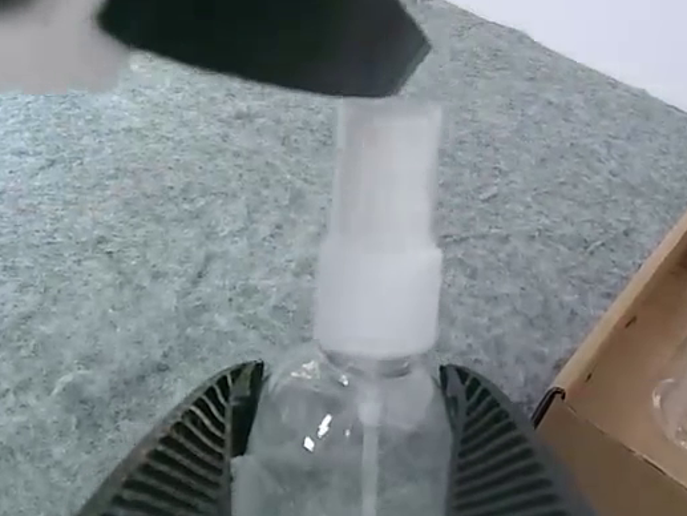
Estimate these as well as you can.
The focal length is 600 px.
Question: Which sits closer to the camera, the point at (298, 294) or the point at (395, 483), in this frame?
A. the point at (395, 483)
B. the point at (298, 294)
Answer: A.

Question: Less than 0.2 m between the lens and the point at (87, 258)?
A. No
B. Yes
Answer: A.

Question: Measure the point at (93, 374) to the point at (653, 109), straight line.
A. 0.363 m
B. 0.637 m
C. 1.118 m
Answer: A.

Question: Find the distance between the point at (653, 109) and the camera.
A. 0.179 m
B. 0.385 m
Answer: B.

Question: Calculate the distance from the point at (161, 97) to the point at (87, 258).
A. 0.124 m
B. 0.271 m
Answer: A.

